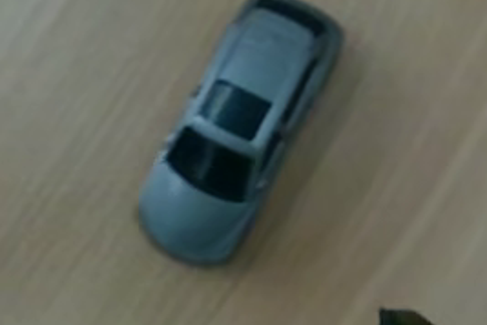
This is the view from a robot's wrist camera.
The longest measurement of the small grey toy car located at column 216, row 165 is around 6.5 cm.
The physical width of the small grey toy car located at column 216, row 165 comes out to 2.4 cm.
